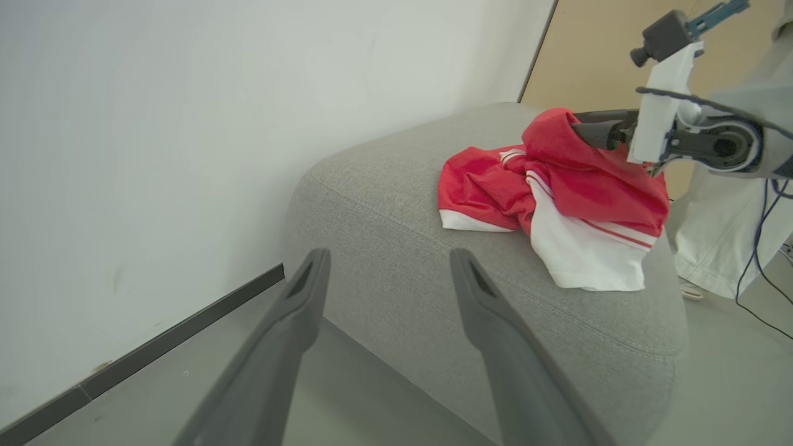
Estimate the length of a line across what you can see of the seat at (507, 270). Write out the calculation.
Real span ~ 48.4 cm
Endpoints: (342, 152), (674, 390)
Span in the image = sqrt((674 - 342)**2 + (390 - 152)**2) = 408 px
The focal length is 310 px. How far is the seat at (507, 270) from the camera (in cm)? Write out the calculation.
Distance = focal length * real span / span in the image = 310 * 48.4 / 408 = 36.8 cm
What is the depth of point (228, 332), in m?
0.556
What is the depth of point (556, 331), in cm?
29.5
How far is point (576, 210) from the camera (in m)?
0.318
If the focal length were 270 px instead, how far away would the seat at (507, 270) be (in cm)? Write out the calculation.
Distance = focal length * real span / span in the image = 270 * 48.4 / 408 = 32.0 cm
